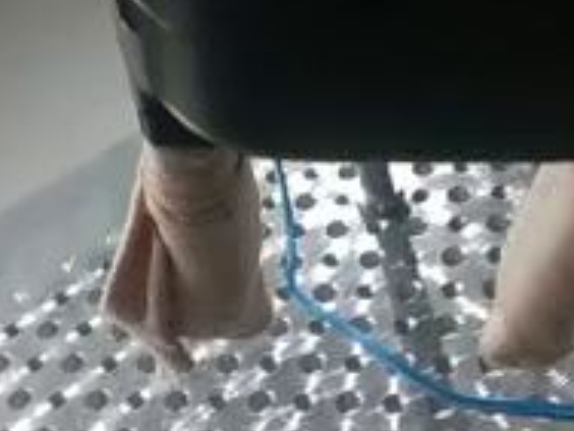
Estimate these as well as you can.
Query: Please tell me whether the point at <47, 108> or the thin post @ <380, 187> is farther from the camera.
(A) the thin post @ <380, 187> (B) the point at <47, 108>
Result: B
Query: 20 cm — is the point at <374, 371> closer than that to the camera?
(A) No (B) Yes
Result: A
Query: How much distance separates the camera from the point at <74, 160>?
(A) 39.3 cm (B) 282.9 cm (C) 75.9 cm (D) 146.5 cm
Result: D
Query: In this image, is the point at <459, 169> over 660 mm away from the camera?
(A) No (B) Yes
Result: A
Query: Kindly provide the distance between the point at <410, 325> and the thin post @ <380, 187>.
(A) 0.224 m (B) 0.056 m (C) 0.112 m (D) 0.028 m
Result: B
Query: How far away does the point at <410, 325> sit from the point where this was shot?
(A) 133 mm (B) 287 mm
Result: B
